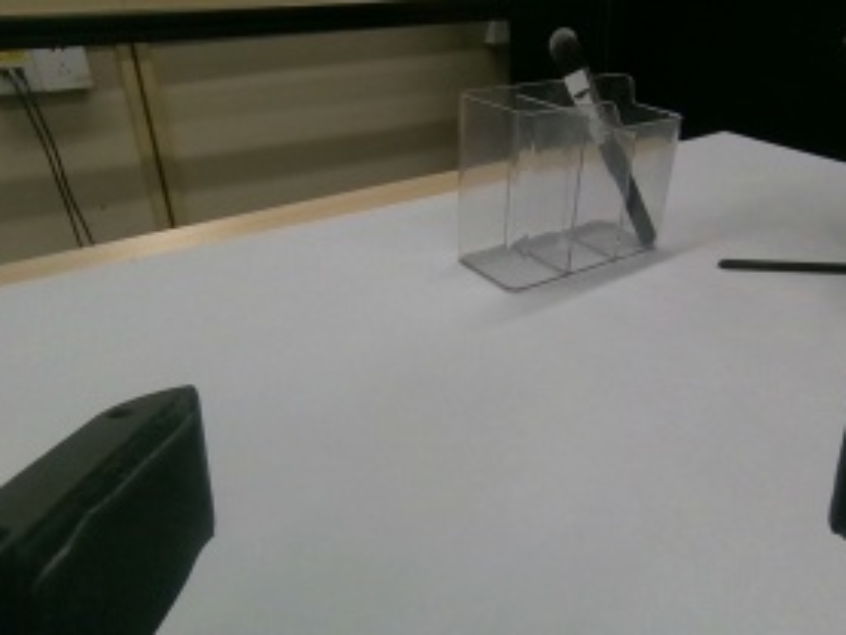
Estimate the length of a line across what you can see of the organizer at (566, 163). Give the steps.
Physical span ≈ 12.9 cm
Opposite edges: (459, 181), (667, 181)
Span in pixels = 667 - 459 = 208 px
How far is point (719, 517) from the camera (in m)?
0.23
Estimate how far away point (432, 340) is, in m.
0.33
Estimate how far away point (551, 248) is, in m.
0.38
